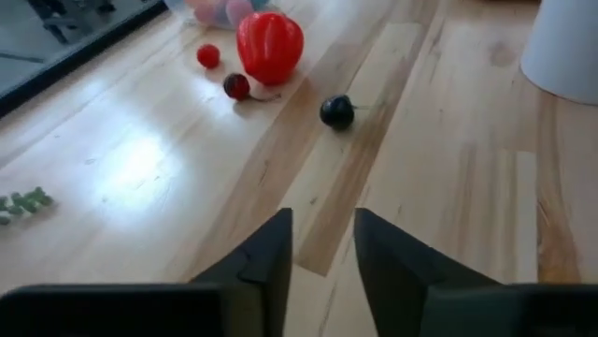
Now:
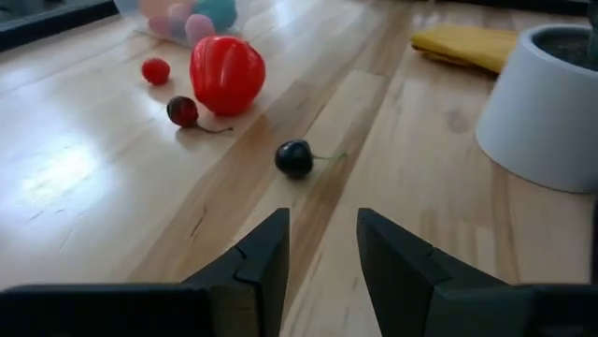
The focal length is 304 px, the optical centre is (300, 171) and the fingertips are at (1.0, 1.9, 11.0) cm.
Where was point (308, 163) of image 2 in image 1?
[350, 114]
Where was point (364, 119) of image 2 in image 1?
[403, 67]
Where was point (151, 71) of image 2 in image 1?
[204, 56]
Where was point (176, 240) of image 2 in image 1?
[247, 189]
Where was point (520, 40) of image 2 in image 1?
out of view
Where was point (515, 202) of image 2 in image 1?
[563, 126]
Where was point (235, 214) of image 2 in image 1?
[293, 163]
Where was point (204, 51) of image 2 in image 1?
[247, 30]
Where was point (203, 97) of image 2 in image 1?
[252, 71]
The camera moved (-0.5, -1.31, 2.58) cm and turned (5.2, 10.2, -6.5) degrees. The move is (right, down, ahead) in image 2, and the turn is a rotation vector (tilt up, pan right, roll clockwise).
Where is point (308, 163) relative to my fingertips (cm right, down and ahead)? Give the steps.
Match in image 1: (350, 114)
Lens distortion: small
With the camera's turn undone = (350, 114) rotated by (-5.2, -10.2, 6.5) degrees = (300, 146)
Disparity in y = 146 - 163 = -17 px
Pixels from centre = 146 - 171 = -25 px
Depth = (focal length * move down - pixels from centre * move ahead) / disparity = (304 * (-1.31) - (-25) * 2.58) / (-17) = (-398.24 - (-64.5)) / (-17) = -333.74 / (-17) = 19.6 cm
Right of the camera = (x - centre x) * depth / focal length = (308 - 300) * 19.6 / 304 = 0.5 cm
Down from the camera = (y - centre y) * depth / focal length = (163 - 171) * 19.6 / 304 = -0.5 cm
Offset = (right, down, depth) - fingertips = (0.5, -0.5, 19.6) - (1.0, 1.9, 11.0) = (-0.5, -2.4, 8.6) cm
Would the fingertips close on that exact spot? no
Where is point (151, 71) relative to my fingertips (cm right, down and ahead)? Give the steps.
Match in image 1: (204, 56)
Lens distortion: small
With the camera's turn undone = (204, 56) rotated by (-5.2, -10.2, 6.5) degrees = (158, 66)
Disparity in x = 158 - 151 = 7 px, too small to triangulate
Depth by eye ≈ 27.5 cm
Right of the camera = (x - centre x) * depth / focal length = (151 - 300) * 27.5 / 304 = -13.5 cm
Down from the camera = (y - centre y) * depth / focal length = (71 - 171) * 27.5 / 304 = -9.0 cm
Offset = (right, down, depth) - fingertips = (-13.5, -9.0, 27.5) - (1.0, 1.9, 11.0) = (-14.5, -10.9, 16.5) cm
Would the fingertips close on that exact spot? no
